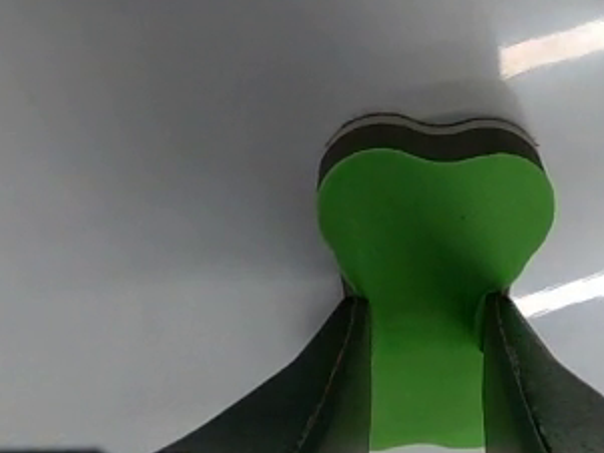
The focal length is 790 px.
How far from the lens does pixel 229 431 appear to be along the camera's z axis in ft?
0.28

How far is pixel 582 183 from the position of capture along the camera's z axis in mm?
149

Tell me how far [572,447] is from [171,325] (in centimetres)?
11.7

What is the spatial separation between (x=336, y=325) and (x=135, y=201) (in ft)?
0.18

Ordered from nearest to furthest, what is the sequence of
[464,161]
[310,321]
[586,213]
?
1. [464,161]
2. [586,213]
3. [310,321]

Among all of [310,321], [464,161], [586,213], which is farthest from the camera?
[310,321]

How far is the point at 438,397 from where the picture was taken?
0.16 m

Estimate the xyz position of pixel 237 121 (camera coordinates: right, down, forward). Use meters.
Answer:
(-0.011, -0.019, 0.149)

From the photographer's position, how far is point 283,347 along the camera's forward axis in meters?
0.18

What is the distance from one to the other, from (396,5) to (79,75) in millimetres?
57

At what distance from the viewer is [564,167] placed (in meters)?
0.15

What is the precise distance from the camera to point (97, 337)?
0.595ft

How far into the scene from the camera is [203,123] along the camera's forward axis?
0.15m

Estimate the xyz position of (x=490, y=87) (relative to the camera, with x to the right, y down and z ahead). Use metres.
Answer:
(0.034, -0.025, 0.140)

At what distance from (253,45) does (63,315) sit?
0.08 m

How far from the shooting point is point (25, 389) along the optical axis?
0.19 metres

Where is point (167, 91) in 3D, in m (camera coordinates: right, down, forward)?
(-0.023, -0.024, 0.147)

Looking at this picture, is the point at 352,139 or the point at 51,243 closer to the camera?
the point at 352,139

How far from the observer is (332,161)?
0.14 metres

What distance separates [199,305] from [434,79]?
0.07 meters

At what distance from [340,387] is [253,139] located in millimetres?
65

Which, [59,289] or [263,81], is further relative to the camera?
[59,289]
